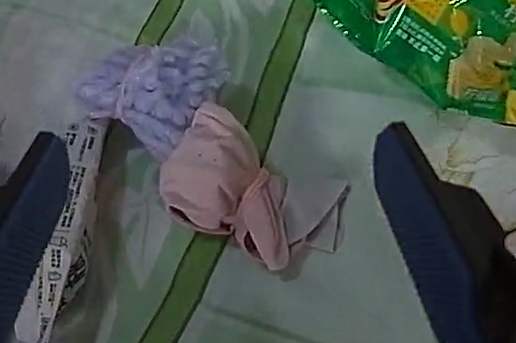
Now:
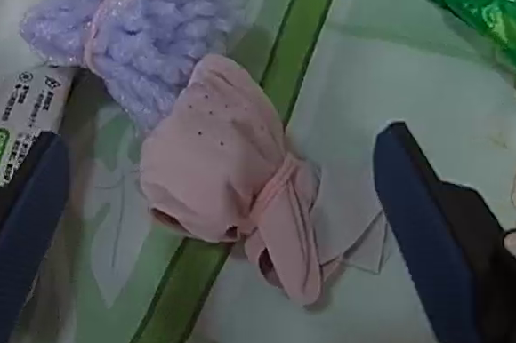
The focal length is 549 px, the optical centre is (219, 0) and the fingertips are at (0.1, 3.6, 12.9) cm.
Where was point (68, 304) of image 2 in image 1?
[110, 287]
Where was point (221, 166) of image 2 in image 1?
[214, 176]
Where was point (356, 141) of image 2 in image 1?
[318, 159]
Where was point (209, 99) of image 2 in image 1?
[205, 133]
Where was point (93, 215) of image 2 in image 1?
[127, 223]
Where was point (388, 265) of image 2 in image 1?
[342, 247]
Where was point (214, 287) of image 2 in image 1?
[217, 267]
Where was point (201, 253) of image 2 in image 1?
[207, 243]
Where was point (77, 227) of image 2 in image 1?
[115, 233]
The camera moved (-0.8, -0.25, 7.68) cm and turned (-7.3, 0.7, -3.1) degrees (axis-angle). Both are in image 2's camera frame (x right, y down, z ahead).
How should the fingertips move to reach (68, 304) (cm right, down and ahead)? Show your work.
Same point in image 1: (110, 287)
Lens distortion: large, but it mostly cancels out here
Without the rotation = (110, 287) rotated by (7.3, -0.7, 3.1) degrees = (96, 198)
Disparity in y = 198 - 304 = -106 px
Pixels from centre = 198 - 0 = 198 px
Depth = (focal length * move down - pixels from centre * move ahead) / disparity = (549 * (-0.25) - 198 * 7.68) / (-106) = (-137.25 - 1520.64) / (-106) = -1657.89 / (-106) = 15.6 cm
Right of the camera ≈ -5.0 cm
Down from the camera ≈ 10.0 cm
From the fingertips = (right, down, depth) - fingertips = (-5.0, 10.0, 15.6) - (0.1, 3.6, 12.9) = (-5.1, 6.4, 2.7) cm
Between the fingers? no
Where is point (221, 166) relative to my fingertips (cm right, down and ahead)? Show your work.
Same point in image 1: (214, 176)
Lens distortion: small
Without the rotation = (214, 176) rotated by (7.3, -0.7, 3.1) degrees = (200, 101)
Disparity in y = 101 - 166 = -65 px
Pixels from centre = 101 - 0 = 101 px
Depth = (focal length * move down - pixels from centre * move ahead) / disparity = (549 * (-0.25) - 101 * 7.68) / (-65) = (-137.25 - 775.68) / (-65) = -912.93 / (-65) = 14.0 cm
Right of the camera ≈ 0.0 cm
Down from the camera ≈ 4.4 cm
From the fingertips = (right, down, depth) - fingertips = (0.0, 4.4, 14.0) - (0.1, 3.6, 12.9) = (-0.1, 0.8, 1.1) cm
Between the fingers? maybe
